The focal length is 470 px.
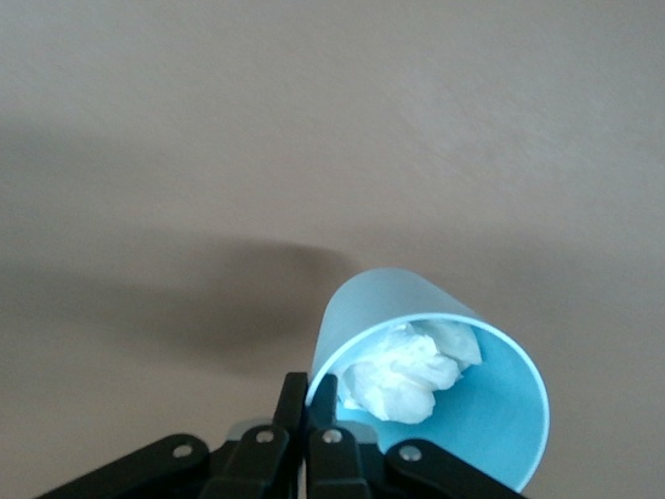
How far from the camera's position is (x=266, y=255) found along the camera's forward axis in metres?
0.263

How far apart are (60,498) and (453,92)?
0.242 metres

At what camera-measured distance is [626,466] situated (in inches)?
12.91

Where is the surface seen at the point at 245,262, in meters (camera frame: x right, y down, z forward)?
(-0.048, 0.007, 0.263)

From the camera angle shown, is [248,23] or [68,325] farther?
[68,325]

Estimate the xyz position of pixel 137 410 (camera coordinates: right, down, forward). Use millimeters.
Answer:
(-113, 94, 275)

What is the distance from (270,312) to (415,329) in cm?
11.2

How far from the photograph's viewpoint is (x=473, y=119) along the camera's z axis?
259mm

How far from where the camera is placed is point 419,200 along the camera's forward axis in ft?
0.874

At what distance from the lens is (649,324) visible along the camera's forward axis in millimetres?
304

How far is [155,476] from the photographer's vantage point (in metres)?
0.102

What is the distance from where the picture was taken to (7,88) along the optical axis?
0.748 ft

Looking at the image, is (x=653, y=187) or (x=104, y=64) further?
(x=653, y=187)

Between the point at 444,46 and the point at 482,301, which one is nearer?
the point at 444,46

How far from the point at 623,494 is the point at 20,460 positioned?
39.6 centimetres

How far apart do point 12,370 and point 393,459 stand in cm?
24.4

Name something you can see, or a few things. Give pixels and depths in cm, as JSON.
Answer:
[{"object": "crumpled white tissue", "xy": [408, 369], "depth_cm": 18.2}]

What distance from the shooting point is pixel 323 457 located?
11.0 centimetres
